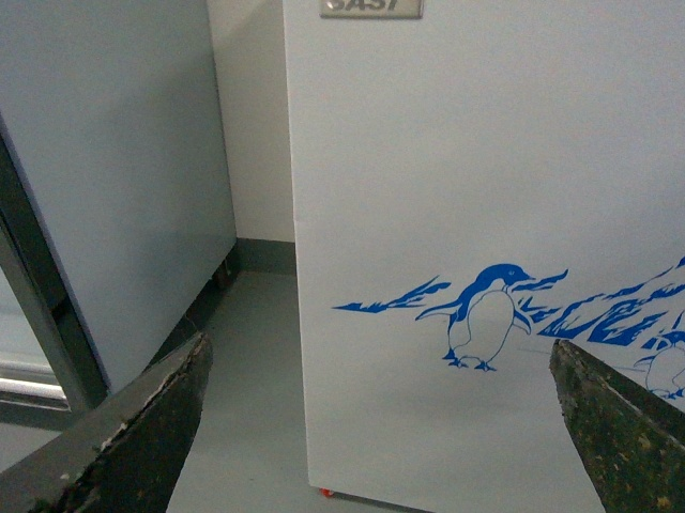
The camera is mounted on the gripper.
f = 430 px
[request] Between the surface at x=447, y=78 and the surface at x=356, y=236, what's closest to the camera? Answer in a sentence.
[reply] Checking the surface at x=447, y=78 against the surface at x=356, y=236, the one with less depth is the surface at x=447, y=78.
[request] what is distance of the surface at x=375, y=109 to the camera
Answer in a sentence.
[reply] From where the picture was taken, the surface at x=375, y=109 is about 12.6 in away.
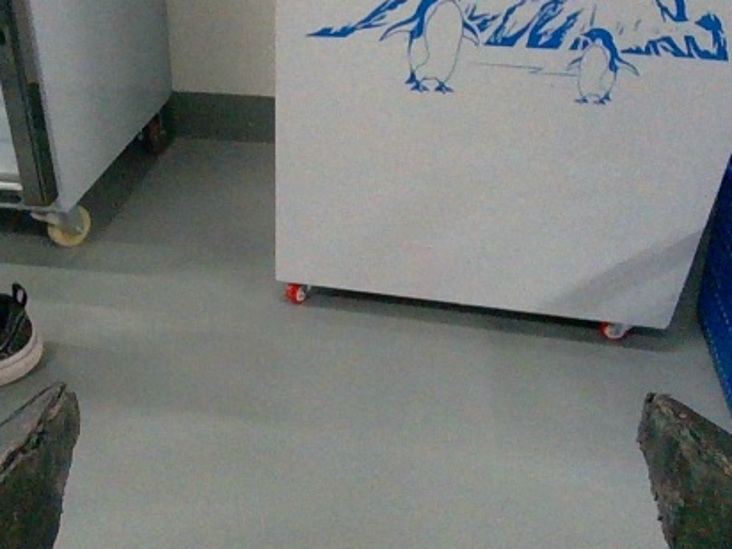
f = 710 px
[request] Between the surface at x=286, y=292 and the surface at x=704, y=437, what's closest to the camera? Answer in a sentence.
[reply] Checking the surface at x=286, y=292 against the surface at x=704, y=437, the one with less depth is the surface at x=704, y=437.
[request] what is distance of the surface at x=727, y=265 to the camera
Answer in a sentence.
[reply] From where the picture was taken, the surface at x=727, y=265 is about 35.1 in away.
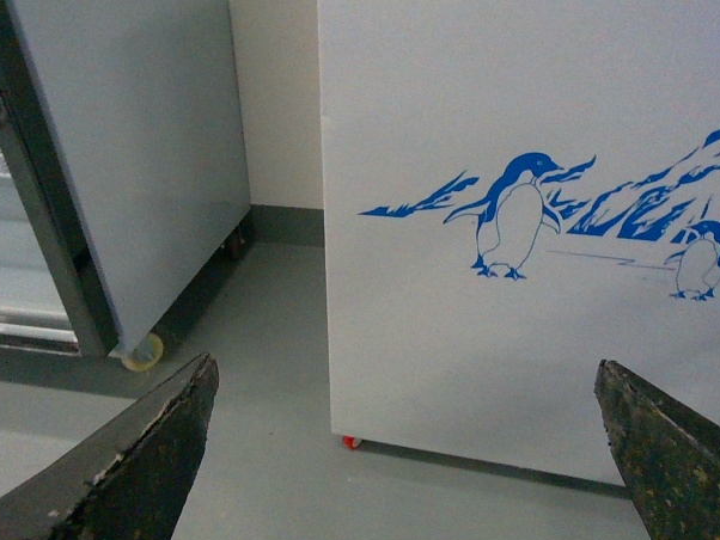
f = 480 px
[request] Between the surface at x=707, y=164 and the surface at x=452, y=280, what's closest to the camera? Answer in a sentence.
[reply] Checking the surface at x=707, y=164 against the surface at x=452, y=280, the one with less depth is the surface at x=707, y=164.
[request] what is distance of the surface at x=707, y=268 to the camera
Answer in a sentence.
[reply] From where the picture was taken, the surface at x=707, y=268 is about 15.1 in away.
